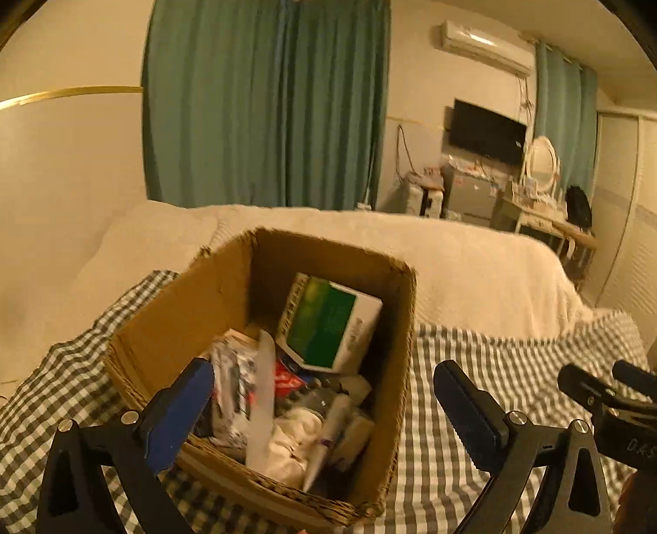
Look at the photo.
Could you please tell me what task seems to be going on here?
Sorting or packing small household items
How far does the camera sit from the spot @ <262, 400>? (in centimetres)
21.0 centimetres
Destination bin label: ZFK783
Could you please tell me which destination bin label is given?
The destination bin label is ZFK783.
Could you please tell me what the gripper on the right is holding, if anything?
The gripper on the right isn't holding anything.
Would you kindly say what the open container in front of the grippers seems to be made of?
It seems to be made of brown cardboard.
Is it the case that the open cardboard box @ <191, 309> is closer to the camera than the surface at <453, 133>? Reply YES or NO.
YES
